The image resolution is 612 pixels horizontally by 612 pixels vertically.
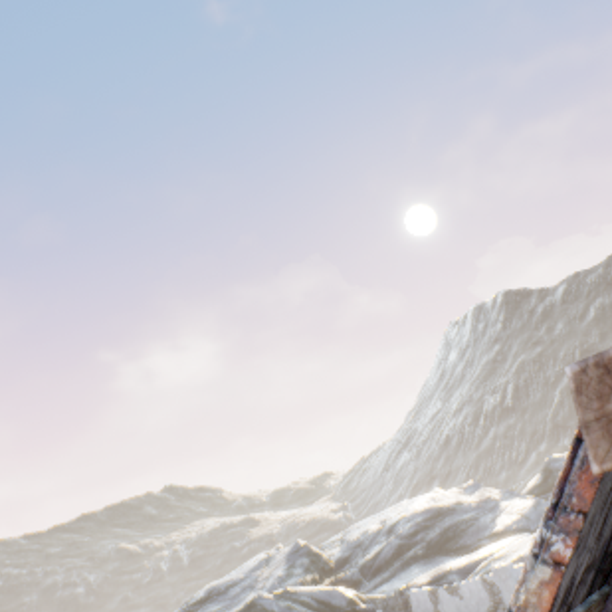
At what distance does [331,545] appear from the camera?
46.1m

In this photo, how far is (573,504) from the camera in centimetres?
193

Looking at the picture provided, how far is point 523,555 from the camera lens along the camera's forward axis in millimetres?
29955

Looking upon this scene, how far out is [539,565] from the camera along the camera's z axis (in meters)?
1.99

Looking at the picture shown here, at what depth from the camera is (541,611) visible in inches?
77.6

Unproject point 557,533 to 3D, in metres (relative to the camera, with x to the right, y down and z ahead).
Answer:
(0.78, 0.71, 1.95)

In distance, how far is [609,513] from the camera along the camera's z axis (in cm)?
210

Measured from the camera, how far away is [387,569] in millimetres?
38350

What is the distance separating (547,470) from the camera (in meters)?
46.9

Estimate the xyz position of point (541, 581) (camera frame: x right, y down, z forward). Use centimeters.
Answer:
(74, 86, 198)

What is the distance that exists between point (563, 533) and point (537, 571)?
0.15 meters

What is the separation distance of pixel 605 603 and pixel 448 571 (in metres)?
34.8

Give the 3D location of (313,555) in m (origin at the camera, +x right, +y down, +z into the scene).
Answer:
(0.68, 15.36, 39.84)

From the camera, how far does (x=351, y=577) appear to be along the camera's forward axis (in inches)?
1493
